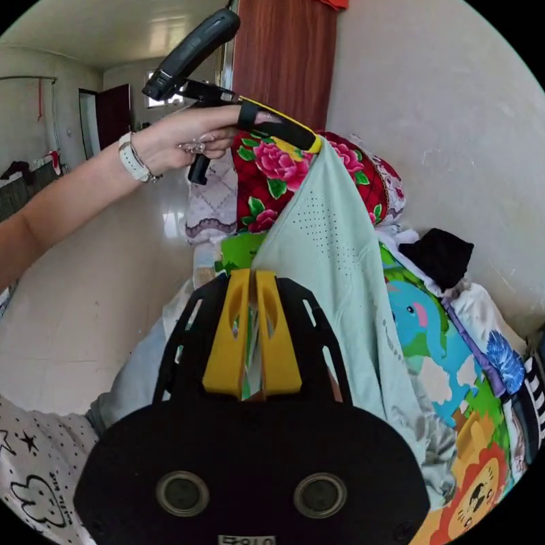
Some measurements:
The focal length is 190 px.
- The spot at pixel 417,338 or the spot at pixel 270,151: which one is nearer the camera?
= spot at pixel 417,338
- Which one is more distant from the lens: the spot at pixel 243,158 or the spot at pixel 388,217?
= spot at pixel 388,217
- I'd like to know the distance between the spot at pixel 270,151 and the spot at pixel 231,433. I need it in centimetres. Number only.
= 84.0
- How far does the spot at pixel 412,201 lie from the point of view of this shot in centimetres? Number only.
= 83.1
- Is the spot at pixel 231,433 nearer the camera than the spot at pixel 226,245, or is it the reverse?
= spot at pixel 231,433
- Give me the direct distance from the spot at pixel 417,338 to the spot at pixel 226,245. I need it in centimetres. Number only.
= 60.3
